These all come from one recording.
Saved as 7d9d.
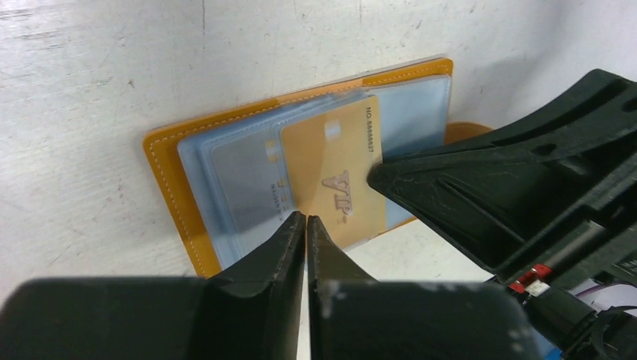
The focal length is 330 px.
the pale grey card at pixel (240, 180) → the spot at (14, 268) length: 94 mm
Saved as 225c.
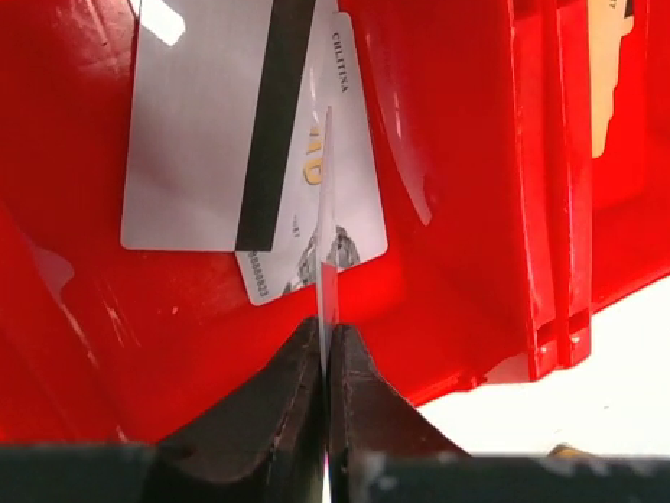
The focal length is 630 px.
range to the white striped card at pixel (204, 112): 181 mm
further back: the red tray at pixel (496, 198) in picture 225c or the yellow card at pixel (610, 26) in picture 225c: the yellow card
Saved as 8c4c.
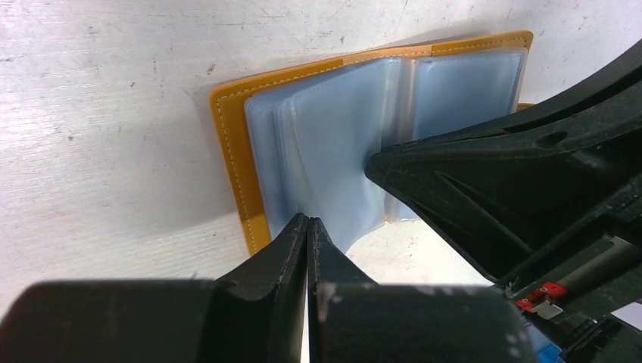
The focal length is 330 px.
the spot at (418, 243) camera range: 249 mm
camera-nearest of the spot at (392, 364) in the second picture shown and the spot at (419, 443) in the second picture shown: the spot at (419, 443) in the second picture shown
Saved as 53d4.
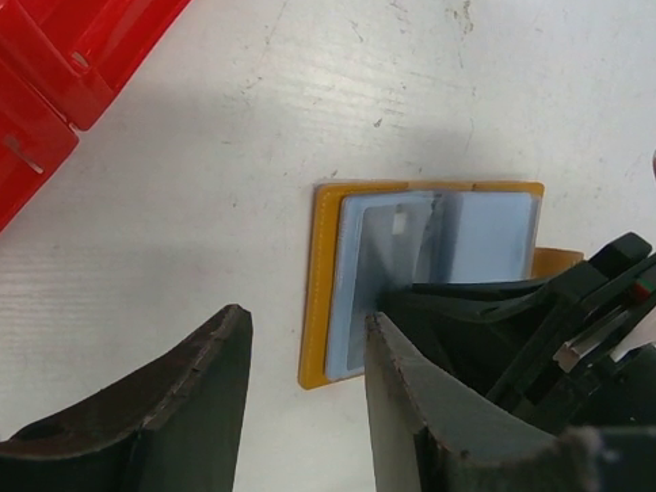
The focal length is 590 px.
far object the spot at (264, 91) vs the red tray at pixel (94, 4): the spot at (264, 91)
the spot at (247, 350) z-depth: 143 mm
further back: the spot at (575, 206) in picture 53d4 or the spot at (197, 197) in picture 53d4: the spot at (575, 206) in picture 53d4
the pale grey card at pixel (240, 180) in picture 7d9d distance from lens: 143 mm
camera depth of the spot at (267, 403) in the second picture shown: 92 mm
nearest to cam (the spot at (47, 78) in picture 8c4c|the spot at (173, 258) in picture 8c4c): the spot at (47, 78) in picture 8c4c
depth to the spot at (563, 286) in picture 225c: 164 mm
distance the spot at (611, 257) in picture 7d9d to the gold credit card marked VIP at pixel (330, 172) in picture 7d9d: 128 mm
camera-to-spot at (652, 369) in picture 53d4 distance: 203 mm
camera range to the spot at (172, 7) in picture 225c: 167 mm
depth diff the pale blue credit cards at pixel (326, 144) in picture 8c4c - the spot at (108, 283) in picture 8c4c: 114 mm
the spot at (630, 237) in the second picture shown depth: 250 mm
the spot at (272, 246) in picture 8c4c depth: 104 mm
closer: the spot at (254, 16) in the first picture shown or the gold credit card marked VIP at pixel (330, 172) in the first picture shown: the spot at (254, 16) in the first picture shown
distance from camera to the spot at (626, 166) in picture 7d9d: 126 mm
